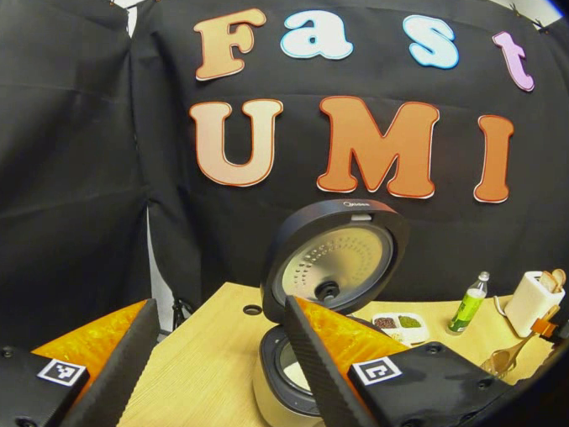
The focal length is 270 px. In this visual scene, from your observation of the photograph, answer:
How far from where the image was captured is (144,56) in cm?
82.9

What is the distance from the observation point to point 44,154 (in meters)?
0.51

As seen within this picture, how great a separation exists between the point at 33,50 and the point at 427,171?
1250 millimetres

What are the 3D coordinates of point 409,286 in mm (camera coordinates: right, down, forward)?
(424, 272, 793)

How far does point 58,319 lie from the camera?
55.7 centimetres

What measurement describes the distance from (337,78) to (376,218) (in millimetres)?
571

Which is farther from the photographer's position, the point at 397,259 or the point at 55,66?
the point at 55,66

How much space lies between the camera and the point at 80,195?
656mm

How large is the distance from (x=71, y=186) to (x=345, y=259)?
0.78m

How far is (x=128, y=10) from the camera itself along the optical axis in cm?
76.4

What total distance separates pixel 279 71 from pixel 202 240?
2.576 feet

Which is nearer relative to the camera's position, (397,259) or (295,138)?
(397,259)

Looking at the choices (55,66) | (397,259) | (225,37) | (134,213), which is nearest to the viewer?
(397,259)

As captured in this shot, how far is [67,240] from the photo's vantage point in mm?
610

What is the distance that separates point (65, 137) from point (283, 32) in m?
0.80

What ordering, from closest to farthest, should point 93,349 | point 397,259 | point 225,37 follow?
point 93,349 → point 397,259 → point 225,37

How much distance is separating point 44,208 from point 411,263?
43.48 inches

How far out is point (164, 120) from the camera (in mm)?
924

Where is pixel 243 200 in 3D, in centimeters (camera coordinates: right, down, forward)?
(-13.8, -4.9, 89.4)

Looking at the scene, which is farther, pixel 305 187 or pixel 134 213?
pixel 134 213

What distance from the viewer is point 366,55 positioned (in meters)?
0.65

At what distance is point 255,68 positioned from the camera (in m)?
0.75

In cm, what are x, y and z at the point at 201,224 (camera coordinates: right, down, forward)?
(-32.2, 5.4, 101.3)
